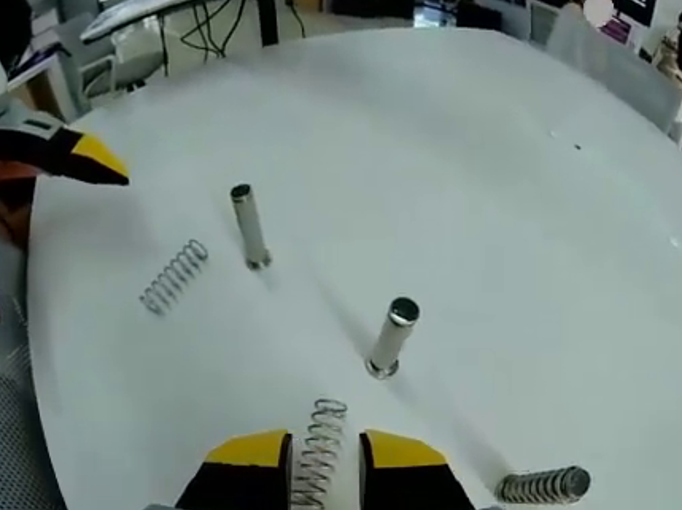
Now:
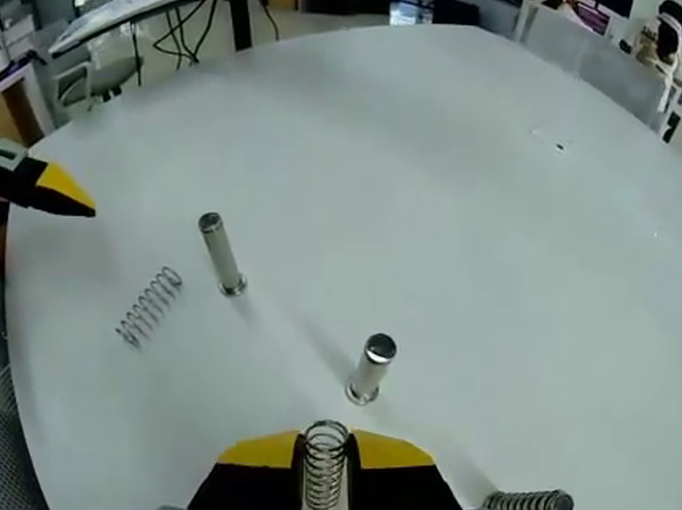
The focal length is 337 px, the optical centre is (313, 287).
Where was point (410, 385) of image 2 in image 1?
[429, 361]
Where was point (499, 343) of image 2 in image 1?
[516, 328]
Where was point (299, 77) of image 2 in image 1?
[326, 71]
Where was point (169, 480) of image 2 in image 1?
[183, 451]
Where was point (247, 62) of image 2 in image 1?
[274, 57]
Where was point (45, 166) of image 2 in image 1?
[80, 136]
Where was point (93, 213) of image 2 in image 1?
[126, 182]
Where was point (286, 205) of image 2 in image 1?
[313, 188]
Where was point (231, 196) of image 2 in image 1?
[258, 178]
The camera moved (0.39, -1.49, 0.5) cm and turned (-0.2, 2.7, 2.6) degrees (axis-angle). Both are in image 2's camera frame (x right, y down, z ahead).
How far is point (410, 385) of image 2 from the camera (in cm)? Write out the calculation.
Match in image 1: (429, 361)
Lens distortion: too large to triangulate
Estimated depth ≈ 16.6 cm
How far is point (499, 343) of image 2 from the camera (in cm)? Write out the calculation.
Match in image 1: (516, 328)
Lens distortion: too large to triangulate
Estimated depth ≈ 17.6 cm
